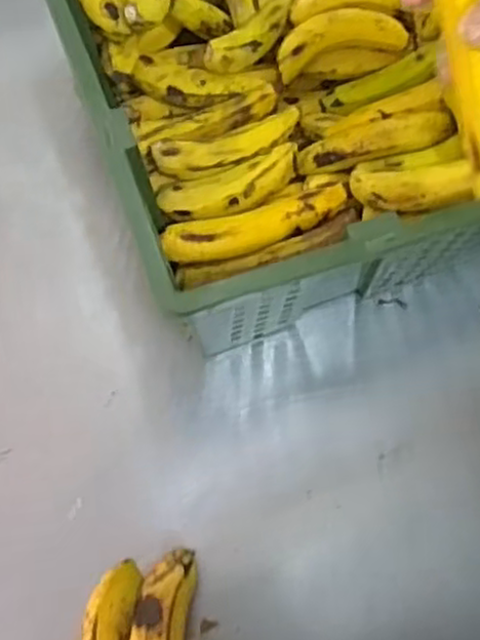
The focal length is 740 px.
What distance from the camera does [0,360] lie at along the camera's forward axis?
1.778 feet

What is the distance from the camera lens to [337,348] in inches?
21.91

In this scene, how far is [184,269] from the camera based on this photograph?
49.4cm

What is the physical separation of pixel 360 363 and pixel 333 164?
0.148 metres

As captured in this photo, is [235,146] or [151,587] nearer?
[151,587]

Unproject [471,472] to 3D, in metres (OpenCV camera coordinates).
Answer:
(0.157, 0.103, 0.523)

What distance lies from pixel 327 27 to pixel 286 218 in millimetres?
181

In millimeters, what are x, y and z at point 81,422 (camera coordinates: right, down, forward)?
(-113, 72, 531)

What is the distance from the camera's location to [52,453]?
52.1cm

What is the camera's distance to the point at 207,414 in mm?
540

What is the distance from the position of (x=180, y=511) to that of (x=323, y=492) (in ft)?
0.325

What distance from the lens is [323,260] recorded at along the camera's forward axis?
402 mm

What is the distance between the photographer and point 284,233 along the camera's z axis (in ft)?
1.612

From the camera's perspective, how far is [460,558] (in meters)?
0.507

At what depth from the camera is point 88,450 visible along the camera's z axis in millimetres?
525

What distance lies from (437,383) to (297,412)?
0.334 ft

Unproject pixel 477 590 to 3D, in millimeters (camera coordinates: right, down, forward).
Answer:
(153, 173, 501)

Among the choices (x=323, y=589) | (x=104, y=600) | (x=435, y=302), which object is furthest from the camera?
(x=435, y=302)

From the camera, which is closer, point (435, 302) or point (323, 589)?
point (323, 589)

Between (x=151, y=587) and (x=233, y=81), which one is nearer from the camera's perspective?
(x=151, y=587)

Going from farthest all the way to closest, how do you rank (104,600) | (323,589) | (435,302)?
(435,302) → (323,589) → (104,600)

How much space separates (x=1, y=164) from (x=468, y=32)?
436mm

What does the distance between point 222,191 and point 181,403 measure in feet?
0.510
